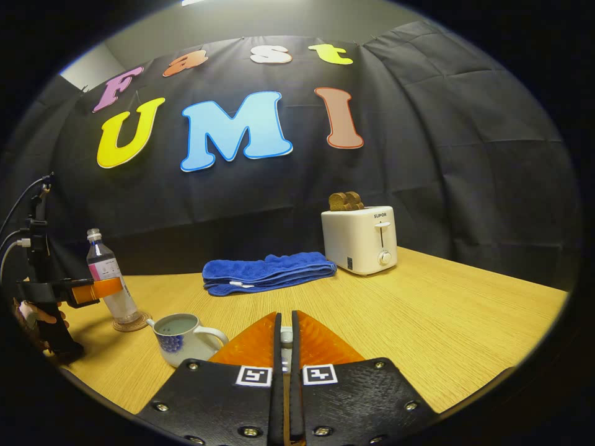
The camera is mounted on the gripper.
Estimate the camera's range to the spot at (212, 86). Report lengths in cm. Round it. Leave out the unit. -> 61
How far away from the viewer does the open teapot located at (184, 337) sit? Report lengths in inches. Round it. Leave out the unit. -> 5
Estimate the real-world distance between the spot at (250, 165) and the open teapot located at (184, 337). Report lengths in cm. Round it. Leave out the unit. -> 60
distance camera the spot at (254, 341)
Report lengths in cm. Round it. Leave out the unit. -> 9
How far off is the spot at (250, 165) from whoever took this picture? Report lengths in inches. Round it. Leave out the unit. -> 25
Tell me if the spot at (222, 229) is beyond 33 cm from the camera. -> yep
